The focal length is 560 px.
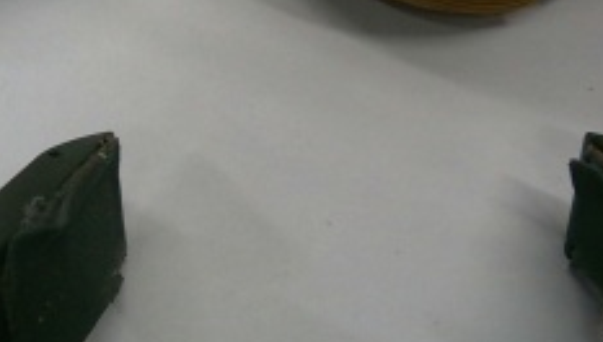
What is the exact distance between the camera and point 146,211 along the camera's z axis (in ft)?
0.353

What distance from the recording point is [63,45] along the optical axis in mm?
124

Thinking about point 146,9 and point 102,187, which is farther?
point 146,9

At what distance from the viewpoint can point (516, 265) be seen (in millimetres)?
104

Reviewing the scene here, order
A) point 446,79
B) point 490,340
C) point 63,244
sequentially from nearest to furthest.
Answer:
point 63,244 → point 490,340 → point 446,79

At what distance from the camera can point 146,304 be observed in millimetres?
100

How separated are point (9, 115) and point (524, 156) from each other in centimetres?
10.6

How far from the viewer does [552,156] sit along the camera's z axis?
11.3cm

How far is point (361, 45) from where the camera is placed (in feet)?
0.408

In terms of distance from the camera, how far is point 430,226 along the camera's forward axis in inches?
4.20

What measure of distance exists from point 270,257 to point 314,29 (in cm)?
5.3

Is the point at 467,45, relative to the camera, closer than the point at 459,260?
No

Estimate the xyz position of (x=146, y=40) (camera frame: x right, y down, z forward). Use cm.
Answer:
(-3.5, -3.0, 12.5)

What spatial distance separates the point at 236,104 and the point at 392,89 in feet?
0.109

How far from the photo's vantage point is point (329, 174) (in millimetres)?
111

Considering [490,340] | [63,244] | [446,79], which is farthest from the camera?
[446,79]

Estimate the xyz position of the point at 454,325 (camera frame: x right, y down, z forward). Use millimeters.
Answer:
(26, 26, 99)

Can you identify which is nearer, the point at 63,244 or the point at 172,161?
the point at 63,244

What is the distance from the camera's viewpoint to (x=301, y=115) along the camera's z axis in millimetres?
116

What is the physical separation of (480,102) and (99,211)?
79 mm

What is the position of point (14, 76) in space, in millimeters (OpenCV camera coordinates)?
(-63, -21, 120)

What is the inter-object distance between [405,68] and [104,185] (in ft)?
0.226

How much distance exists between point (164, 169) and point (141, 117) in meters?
0.013
